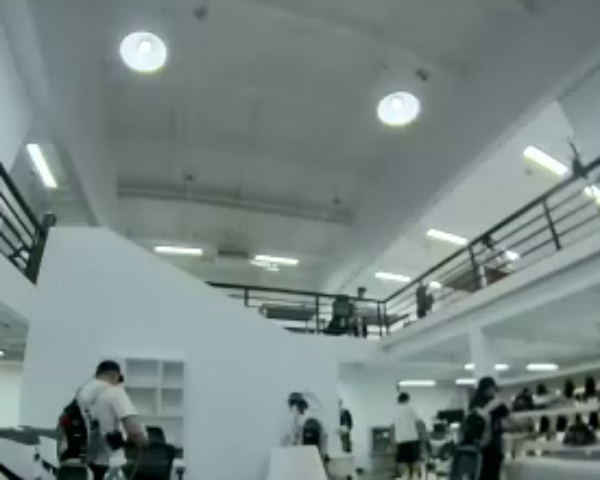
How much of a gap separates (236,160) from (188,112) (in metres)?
1.240

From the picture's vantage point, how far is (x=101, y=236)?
366.0 centimetres

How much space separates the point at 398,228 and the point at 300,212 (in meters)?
2.121

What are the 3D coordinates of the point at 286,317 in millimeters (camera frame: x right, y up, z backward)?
(-219, -1286, -5466)

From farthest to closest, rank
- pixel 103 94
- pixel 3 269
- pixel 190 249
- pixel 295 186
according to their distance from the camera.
pixel 190 249, pixel 295 186, pixel 103 94, pixel 3 269

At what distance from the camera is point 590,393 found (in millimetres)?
2521

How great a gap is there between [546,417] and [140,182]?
295.35 inches

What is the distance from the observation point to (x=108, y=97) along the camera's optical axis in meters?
4.645

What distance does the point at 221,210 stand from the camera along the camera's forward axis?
22.920ft

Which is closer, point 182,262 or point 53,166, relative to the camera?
point 53,166

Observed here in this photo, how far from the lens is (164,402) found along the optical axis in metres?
2.890

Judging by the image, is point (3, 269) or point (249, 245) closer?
point (3, 269)

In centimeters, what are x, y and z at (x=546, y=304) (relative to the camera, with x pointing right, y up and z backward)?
(259.9, -50.0, -299.8)

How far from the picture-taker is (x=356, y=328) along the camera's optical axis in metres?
5.906

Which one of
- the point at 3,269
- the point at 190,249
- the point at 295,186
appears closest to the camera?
the point at 3,269

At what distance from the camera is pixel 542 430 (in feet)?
9.423

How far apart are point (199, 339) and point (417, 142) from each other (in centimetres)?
448.3

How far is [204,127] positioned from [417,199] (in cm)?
362.5

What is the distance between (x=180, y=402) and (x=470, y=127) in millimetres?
5061

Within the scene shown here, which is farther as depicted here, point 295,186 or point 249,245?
point 249,245

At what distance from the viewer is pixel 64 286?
3250mm

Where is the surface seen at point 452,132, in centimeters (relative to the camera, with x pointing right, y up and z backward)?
(217.1, 166.7, -478.0)

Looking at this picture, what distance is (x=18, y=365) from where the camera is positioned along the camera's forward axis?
13.135 feet
